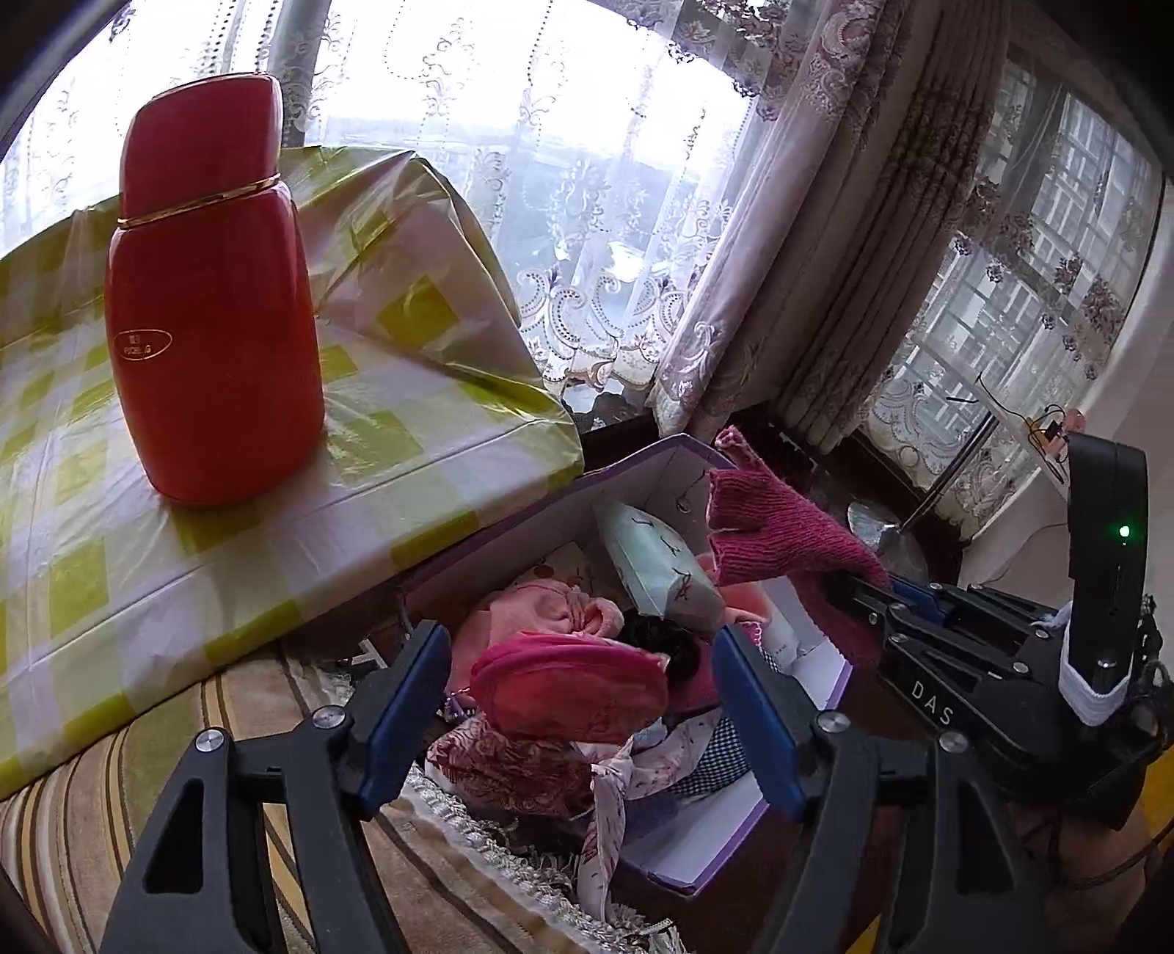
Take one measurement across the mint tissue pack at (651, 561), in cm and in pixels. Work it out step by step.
Real size ≈ 12.7 cm
Edge pixels: (613, 502), (699, 633)
Size in pixels = √((699 − 613)² + (633 − 502)²) = 157 px
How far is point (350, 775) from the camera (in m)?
0.06
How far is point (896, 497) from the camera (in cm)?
155.2
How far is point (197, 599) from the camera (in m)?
0.16
